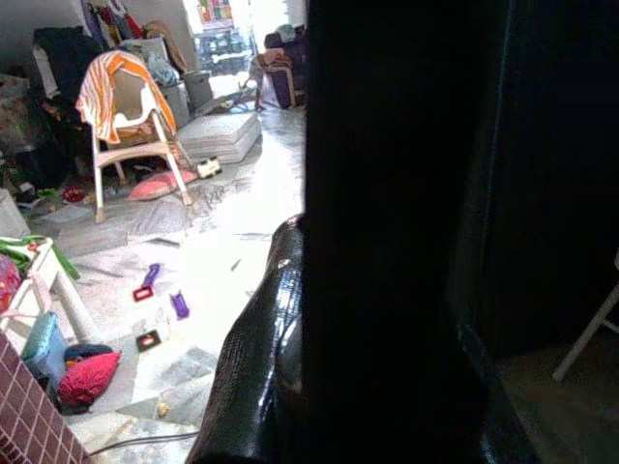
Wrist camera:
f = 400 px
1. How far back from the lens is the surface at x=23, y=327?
3.1 ft
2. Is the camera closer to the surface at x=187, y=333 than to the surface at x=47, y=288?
No
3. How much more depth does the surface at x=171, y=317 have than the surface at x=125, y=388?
0.9 ft
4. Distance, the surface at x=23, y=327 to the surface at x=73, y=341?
1.5 ft
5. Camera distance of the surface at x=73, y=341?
4.5 ft
